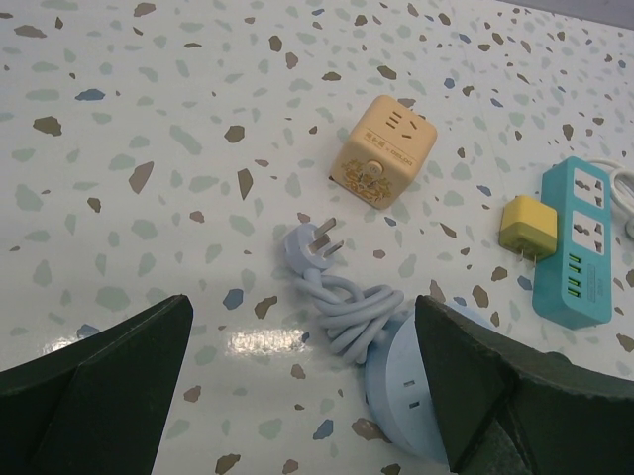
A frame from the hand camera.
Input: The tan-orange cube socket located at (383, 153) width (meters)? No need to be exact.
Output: Close to 0.06 m.
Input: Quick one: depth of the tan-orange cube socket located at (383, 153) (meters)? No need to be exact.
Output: Its depth is about 0.27 m.
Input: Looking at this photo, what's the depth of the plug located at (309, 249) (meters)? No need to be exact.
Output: The depth is 0.26 m.
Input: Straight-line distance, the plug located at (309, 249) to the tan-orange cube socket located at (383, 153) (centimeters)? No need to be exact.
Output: That's roughly 8 cm.
